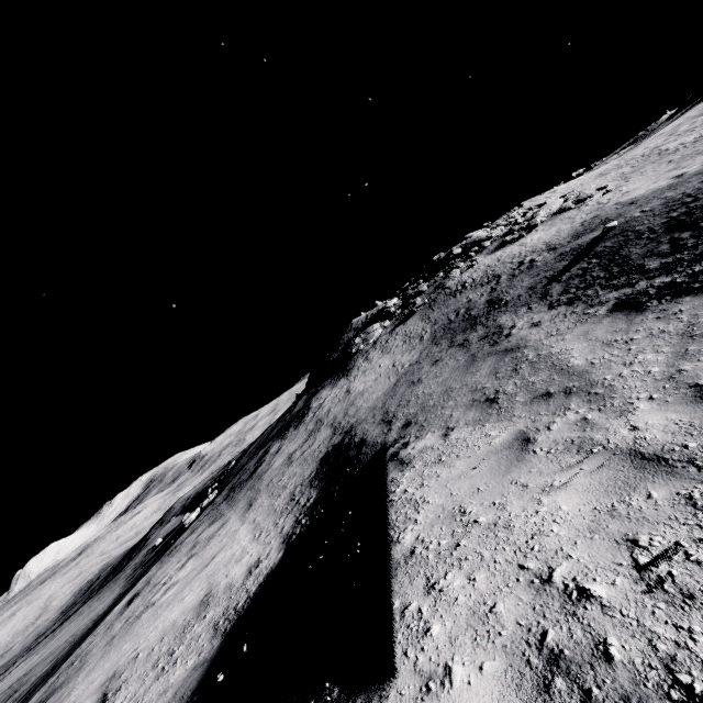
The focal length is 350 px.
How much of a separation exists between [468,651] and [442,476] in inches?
113

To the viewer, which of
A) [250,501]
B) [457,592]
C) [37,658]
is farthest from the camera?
[37,658]

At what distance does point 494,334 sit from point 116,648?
1254cm

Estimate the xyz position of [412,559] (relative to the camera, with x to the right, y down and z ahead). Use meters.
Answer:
(0.58, 1.99, 3.36)

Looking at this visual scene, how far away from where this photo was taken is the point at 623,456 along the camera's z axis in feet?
10.5

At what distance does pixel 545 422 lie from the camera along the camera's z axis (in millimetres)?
4875

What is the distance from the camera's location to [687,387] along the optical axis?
3.72 metres

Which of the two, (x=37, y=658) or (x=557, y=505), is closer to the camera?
(x=557, y=505)

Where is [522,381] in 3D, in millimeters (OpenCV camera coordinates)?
(3217, 569, 6621)

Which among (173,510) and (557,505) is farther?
(173,510)

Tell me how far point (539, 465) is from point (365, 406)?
404 inches

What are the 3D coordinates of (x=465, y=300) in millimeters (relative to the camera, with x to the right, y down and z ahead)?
(5589, -2511, 17281)

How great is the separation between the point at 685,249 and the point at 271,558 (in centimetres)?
1164

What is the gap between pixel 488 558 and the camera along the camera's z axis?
2.82m

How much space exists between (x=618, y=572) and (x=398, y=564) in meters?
1.87

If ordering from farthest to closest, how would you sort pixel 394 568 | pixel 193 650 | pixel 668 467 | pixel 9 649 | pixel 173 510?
pixel 9 649
pixel 173 510
pixel 193 650
pixel 394 568
pixel 668 467

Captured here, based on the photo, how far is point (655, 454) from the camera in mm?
3029

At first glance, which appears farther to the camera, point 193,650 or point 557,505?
point 193,650

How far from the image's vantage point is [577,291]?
9.44 metres

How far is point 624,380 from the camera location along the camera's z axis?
4562mm

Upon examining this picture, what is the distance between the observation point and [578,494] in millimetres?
3006

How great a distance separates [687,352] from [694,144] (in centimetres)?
1953

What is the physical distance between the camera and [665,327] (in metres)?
5.14
